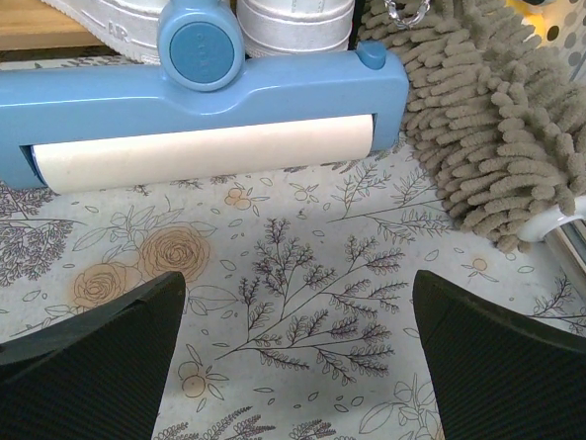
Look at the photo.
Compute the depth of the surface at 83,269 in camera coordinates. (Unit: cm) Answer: 20cm.
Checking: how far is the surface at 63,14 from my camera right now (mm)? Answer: 250mm.
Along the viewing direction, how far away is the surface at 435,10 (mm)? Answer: 246mm.
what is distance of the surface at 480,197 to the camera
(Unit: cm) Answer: 21cm.
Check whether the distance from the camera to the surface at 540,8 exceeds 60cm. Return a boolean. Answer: False
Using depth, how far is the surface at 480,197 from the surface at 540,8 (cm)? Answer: 21cm.
